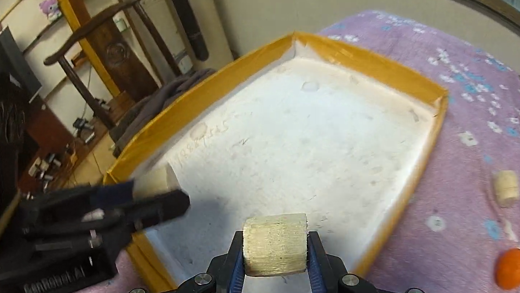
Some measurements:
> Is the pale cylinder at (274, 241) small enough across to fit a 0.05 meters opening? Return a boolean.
true
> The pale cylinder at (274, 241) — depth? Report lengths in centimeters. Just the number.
10.2
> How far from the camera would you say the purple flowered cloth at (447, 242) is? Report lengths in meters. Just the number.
0.135
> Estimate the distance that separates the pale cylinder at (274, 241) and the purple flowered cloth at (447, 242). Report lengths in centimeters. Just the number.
14.6
